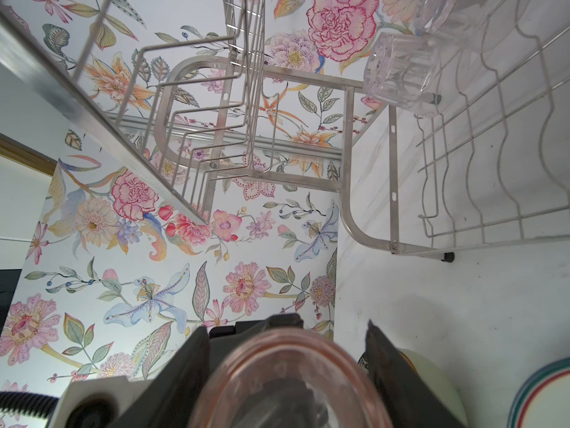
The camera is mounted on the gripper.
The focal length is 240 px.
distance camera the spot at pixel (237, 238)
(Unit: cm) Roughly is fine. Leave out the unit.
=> 81
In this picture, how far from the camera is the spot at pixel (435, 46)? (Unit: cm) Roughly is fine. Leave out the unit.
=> 24
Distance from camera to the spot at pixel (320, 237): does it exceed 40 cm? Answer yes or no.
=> Yes
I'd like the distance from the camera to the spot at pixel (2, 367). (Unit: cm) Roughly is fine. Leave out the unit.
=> 67
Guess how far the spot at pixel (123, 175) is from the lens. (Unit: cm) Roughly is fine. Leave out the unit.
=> 80
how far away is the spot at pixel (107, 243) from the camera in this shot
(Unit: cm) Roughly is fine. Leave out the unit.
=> 76
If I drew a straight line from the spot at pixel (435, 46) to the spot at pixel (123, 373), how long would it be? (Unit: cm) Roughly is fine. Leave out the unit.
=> 97
